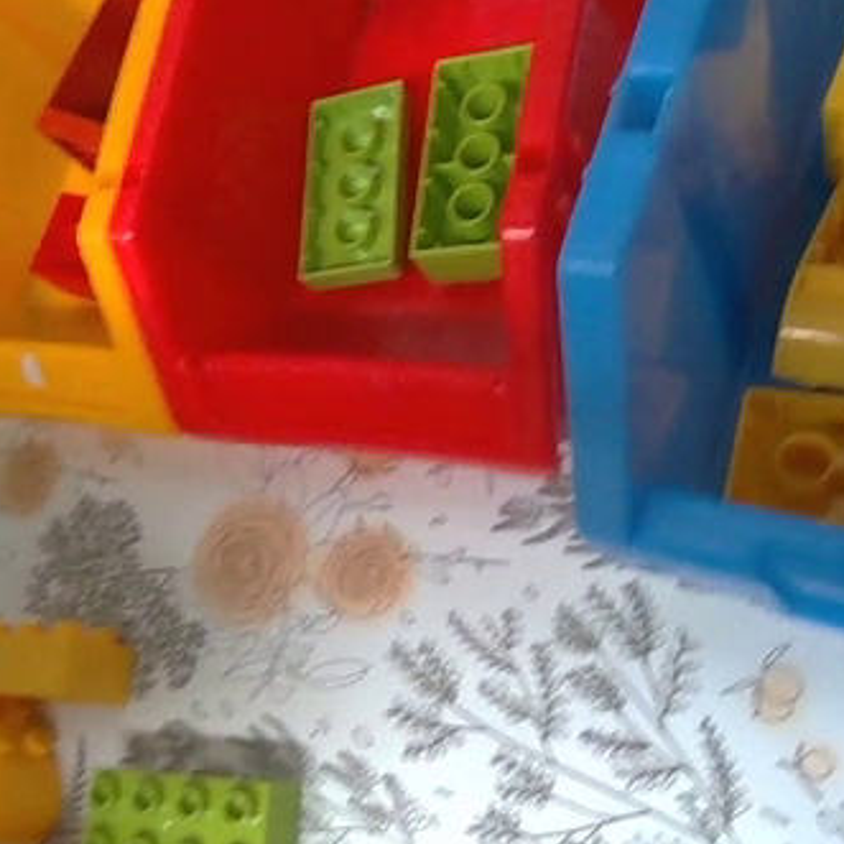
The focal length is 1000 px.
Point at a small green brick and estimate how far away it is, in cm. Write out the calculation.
Pixel: (189, 832)
Edges: (89, 822), (297, 842)
Span in the image = sqrt((297 - 89)^2 + (842 - 822)^2) = 209 px
True span: about 6.5 cm
Depth = focal length * true span / span in the image = 1000 * 6.5 / 209 = 31.1 cm
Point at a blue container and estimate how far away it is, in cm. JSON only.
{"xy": [705, 189], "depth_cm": 19.2}
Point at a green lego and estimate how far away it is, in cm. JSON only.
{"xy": [358, 131], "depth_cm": 31.6}
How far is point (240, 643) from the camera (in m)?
0.314
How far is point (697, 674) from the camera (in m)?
0.254
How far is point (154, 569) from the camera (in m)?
0.335
